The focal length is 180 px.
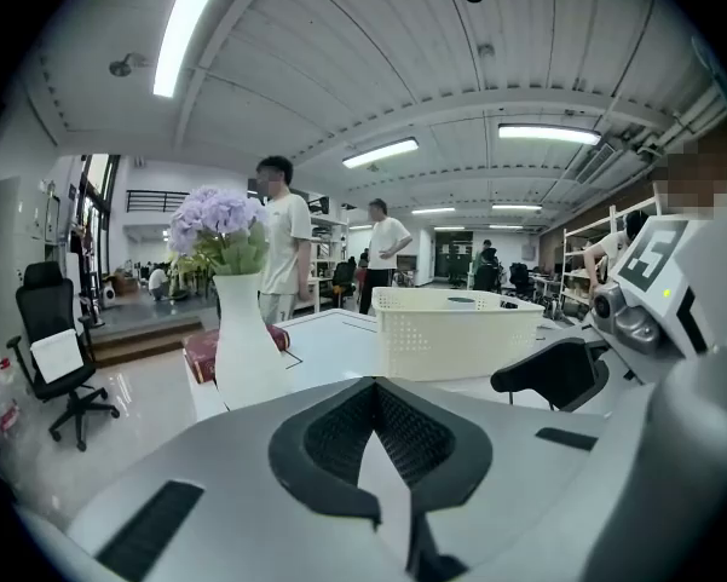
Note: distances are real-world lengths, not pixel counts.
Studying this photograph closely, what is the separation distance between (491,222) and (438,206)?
63.22 inches

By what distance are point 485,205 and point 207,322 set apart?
6.54m

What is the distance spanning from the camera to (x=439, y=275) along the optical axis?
5.24 metres

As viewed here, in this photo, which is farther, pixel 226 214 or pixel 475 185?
pixel 475 185

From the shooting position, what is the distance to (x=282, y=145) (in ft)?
7.79

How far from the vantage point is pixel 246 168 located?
258.4cm

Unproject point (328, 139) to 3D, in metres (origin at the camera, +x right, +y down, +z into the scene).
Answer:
(-0.551, -2.286, 2.285)

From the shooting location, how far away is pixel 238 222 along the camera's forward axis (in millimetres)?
142

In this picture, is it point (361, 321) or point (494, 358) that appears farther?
point (361, 321)

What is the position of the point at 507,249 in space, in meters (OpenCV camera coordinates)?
(4.202, -1.205, 4.431)

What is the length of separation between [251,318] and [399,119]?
2.58m

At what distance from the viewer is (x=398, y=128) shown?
6.520ft

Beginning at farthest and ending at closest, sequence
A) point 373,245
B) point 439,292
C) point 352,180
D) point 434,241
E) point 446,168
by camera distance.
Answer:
1. point 434,241
2. point 352,180
3. point 446,168
4. point 373,245
5. point 439,292

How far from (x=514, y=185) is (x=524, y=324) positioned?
4612 millimetres

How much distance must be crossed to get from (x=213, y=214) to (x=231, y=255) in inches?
2.21

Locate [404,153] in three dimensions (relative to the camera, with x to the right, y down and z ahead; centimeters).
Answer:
(67.2, -232.3, 259.6)

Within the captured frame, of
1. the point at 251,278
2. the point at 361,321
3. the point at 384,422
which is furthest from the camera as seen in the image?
the point at 361,321

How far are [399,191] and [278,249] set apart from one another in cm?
410.3

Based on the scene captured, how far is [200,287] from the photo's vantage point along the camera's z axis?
305.2cm

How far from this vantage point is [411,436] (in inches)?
2.67

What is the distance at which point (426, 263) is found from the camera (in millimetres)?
5215

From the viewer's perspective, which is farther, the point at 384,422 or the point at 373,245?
the point at 373,245

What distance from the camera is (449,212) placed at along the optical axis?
4615 millimetres
